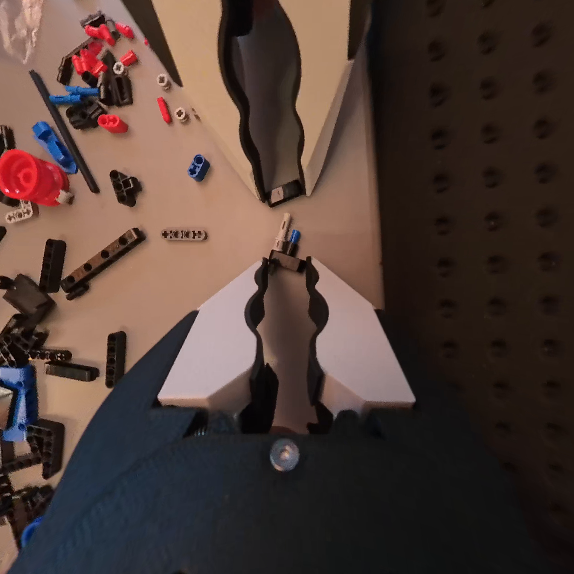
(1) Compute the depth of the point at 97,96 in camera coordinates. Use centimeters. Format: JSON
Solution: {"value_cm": 16.5}
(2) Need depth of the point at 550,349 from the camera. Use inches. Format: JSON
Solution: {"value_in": 4.8}
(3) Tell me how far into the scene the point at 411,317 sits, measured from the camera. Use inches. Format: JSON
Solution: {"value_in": 5.2}
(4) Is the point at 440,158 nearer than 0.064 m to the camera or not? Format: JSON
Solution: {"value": false}
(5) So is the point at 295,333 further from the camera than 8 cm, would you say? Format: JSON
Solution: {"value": true}
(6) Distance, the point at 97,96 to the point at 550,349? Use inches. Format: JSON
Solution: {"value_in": 12.3}
